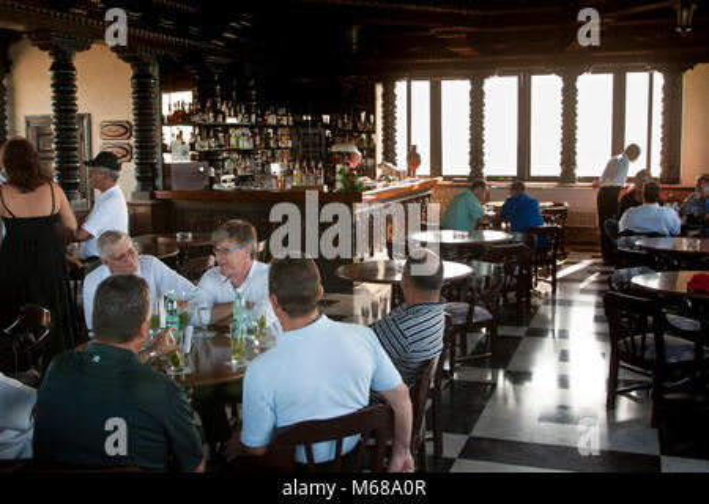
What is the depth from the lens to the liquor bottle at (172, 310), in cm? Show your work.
Edges: (173, 291), (173, 328)
Real size parallel to the image plane ≈ 16.3 cm
Size in pixels = 328 - 291 = 37 px
Focal length ≈ 740 px
Distance from the camera = focal length · real size / size in pixels = 740 · 16.3 / 37 = 326.0 cm
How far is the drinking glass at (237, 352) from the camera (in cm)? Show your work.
Edges: (238, 335), (237, 366)
Real size parallel to the image plane ≈ 12.3 cm
Size in pixels = √((238 - 237)² + (366 - 335)²) = 31 px
Distance from the camera = focal length · real size / size in pixels = 740 · 12.3 / 31 = 293.6 cm
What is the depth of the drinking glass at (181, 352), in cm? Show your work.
Edges: (184, 332), (181, 374)
Real size parallel to the image plane ≈ 16.3 cm
Size in pixels = √((184 - 181)² + (374 - 332)²) = 42 px
Distance from the camera = focal length · real size / size in pixels = 740 · 16.3 / 42 = 287.2 cm
